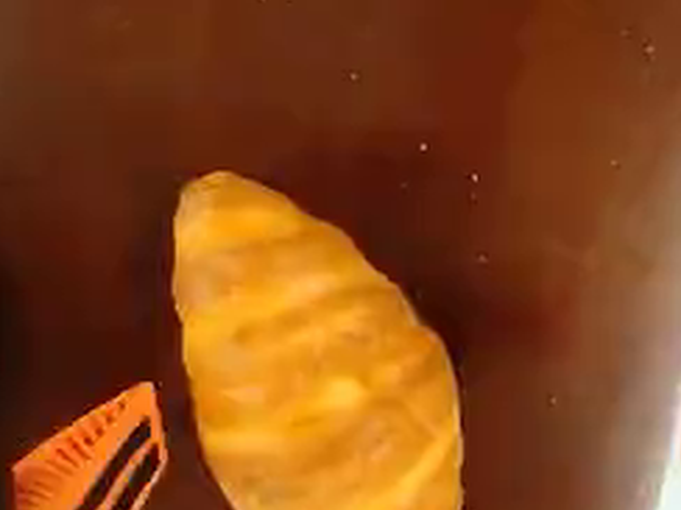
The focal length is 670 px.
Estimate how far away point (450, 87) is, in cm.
19.4
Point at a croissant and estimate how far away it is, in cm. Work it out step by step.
Position in the image: (325, 391)
Edges: (198, 433), (453, 384)
Size in the image = √((453 - 198)² + (433 - 384)²) = 260 px
Actual size ≈ 6.6 cm
Depth = focal length × actual size / size in the image = 670 × 6.6 / 260 = 17.0 cm
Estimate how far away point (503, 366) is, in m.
0.21
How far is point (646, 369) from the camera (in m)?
0.22
